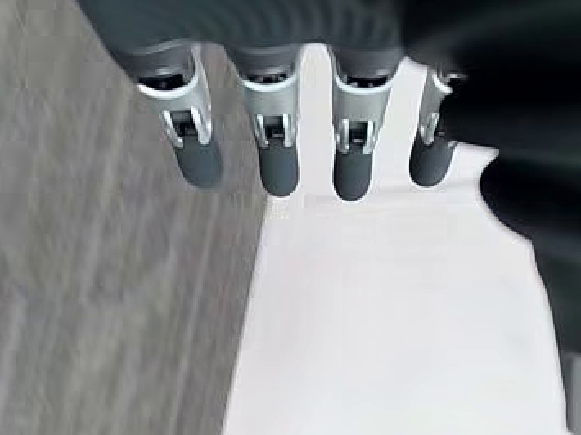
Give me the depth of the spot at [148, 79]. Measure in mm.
134 mm

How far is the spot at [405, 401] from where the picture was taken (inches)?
22.4 in

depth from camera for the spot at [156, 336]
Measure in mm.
750 mm

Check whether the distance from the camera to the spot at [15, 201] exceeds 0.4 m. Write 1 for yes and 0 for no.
1

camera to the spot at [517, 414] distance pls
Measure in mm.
464 mm

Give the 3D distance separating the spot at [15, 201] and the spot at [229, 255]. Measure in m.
0.296 m

